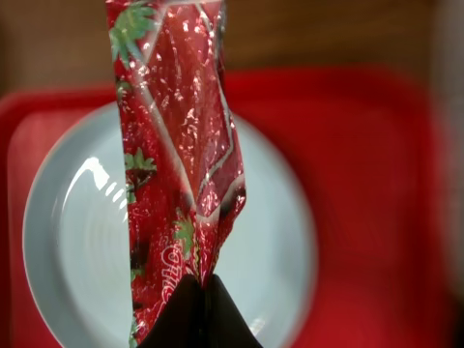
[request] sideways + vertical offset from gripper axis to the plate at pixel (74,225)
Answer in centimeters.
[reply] left 8.9 cm, down 5.4 cm
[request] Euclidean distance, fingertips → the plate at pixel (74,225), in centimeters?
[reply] approximately 15.3 cm
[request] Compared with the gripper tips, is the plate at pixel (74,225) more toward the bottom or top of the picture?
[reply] top
